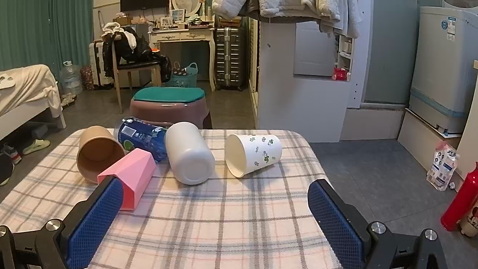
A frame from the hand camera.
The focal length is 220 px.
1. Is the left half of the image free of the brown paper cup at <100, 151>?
no
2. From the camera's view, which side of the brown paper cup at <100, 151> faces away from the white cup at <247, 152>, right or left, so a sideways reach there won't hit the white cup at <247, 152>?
left
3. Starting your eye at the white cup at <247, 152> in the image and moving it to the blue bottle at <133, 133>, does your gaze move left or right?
left
